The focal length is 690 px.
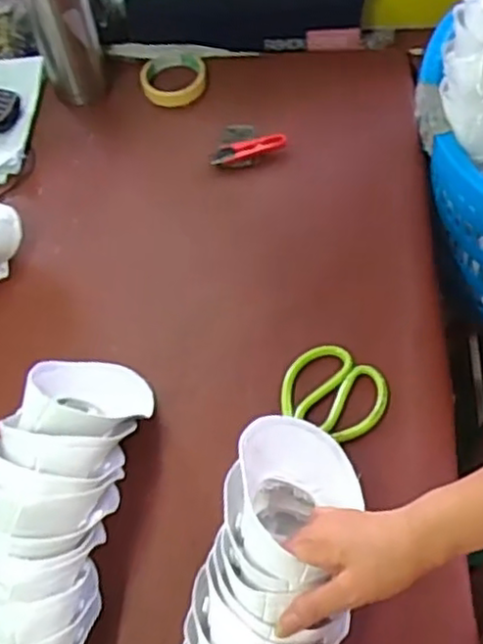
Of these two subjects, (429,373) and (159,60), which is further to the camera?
(159,60)

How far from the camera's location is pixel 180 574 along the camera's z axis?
647mm

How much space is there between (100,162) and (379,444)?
0.528 metres

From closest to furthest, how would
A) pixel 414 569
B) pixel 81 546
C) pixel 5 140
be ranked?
pixel 414 569
pixel 81 546
pixel 5 140

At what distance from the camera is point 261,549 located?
52.4 centimetres

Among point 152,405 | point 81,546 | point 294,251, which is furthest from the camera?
point 294,251

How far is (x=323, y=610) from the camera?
499 millimetres

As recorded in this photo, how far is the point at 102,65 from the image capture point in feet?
3.161

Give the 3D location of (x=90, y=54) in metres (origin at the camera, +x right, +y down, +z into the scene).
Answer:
(-0.201, -0.355, 0.941)

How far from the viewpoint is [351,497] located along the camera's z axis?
0.610m

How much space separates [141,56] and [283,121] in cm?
24.5

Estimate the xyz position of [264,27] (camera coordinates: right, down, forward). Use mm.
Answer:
(31, -400, 968)

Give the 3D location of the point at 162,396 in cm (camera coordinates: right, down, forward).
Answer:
(-8.1, 7.7, 70.5)

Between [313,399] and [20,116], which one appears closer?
[313,399]

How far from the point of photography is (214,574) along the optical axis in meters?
0.548

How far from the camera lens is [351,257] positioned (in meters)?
0.787

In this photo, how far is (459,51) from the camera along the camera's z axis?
72.1cm

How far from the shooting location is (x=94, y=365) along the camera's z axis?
2.390ft

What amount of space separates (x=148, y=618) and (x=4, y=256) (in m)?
0.428

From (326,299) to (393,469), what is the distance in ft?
0.663

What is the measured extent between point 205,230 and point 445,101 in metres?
0.298

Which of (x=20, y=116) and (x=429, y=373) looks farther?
(x=20, y=116)

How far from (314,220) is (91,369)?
1.015 ft
